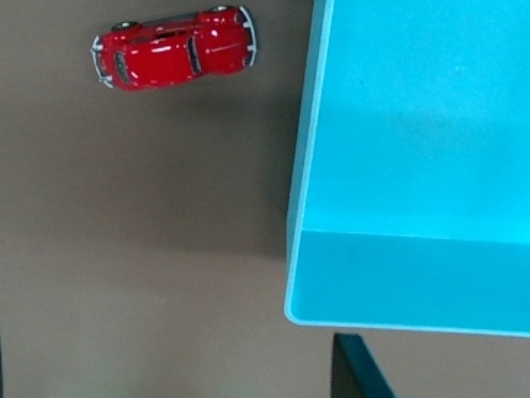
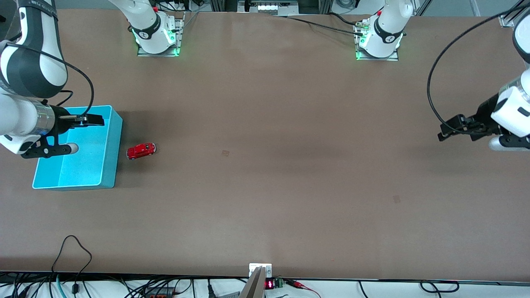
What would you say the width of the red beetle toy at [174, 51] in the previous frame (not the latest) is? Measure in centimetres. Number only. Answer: 4.8
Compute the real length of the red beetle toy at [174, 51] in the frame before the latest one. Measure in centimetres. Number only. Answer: 11.9
